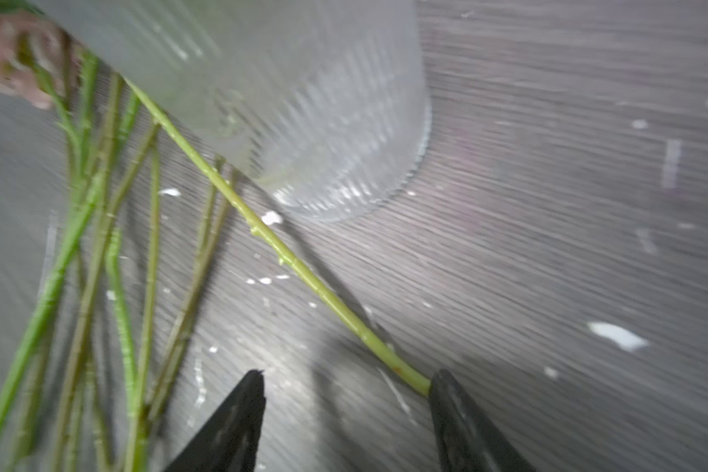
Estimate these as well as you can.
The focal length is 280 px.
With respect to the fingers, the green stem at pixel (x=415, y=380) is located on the right.
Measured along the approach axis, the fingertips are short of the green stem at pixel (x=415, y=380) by 6 millimetres.
